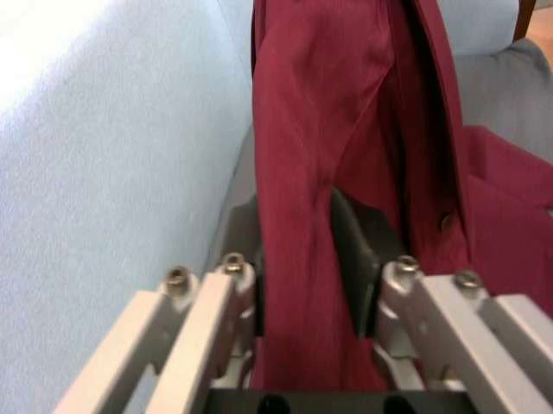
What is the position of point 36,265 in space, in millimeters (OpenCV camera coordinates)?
(-272, 49, 321)

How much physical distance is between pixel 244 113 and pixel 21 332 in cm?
56.2

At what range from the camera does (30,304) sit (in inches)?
12.37

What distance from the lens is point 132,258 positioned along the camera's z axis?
1.419 feet

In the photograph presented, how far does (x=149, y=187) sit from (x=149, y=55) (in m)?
0.171

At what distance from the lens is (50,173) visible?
338 mm

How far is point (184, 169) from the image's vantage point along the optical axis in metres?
0.542

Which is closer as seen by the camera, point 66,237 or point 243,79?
point 66,237

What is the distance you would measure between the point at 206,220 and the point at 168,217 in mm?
104

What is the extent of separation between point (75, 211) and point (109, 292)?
96mm

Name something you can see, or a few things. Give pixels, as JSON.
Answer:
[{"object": "red shirt", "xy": [337, 130]}]

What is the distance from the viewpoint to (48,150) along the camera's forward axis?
0.338 metres

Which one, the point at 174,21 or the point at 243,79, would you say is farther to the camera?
the point at 243,79

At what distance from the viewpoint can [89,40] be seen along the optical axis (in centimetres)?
39.0

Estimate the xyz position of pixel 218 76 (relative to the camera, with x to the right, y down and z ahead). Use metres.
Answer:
(-0.129, -0.231, 0.652)

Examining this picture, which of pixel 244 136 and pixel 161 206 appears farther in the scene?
pixel 244 136

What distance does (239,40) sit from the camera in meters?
0.673

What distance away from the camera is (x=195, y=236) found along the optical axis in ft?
1.842
